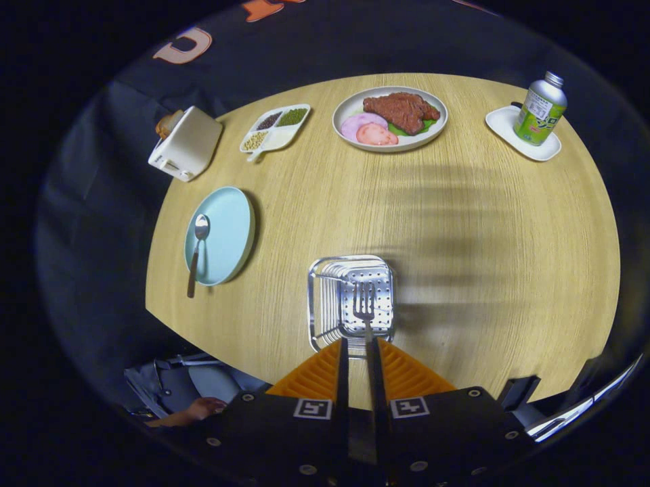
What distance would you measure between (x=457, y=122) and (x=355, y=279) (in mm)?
348

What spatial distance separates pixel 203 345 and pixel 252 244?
288 mm

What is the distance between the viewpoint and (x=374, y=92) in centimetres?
33.5

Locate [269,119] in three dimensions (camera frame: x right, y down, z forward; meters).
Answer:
(-0.146, -0.341, 0.446)

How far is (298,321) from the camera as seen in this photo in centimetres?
30.6

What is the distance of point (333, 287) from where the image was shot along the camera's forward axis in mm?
270

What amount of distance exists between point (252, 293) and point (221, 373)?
1.807 ft

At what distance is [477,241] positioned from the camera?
9.19 inches

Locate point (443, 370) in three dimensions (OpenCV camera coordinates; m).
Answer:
(0.145, 0.189, 0.208)

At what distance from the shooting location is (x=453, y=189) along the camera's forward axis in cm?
26.1

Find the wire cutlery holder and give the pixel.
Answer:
(349, 301)

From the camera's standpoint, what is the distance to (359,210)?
309 mm

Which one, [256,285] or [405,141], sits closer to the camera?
[405,141]

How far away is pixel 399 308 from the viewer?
25.5 cm

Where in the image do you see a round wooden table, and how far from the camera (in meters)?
[461, 222], 0.247 meters

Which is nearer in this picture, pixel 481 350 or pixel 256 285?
pixel 481 350

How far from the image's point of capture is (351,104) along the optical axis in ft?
1.152

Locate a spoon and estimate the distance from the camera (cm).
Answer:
(197, 249), 41.7 cm

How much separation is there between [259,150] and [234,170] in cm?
9.0

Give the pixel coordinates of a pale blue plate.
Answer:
[232,233]

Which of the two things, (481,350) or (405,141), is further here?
(405,141)
